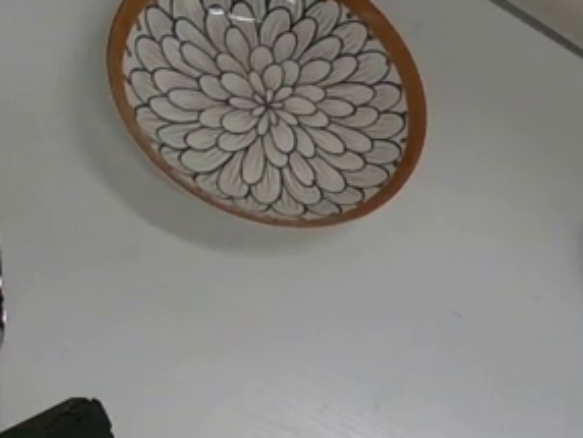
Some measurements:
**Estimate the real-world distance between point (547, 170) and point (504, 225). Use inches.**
approximately 2.7 inches

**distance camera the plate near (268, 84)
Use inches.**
approximately 21.6 inches

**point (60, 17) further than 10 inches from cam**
yes

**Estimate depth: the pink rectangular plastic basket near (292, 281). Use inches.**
pink rectangular plastic basket not visible

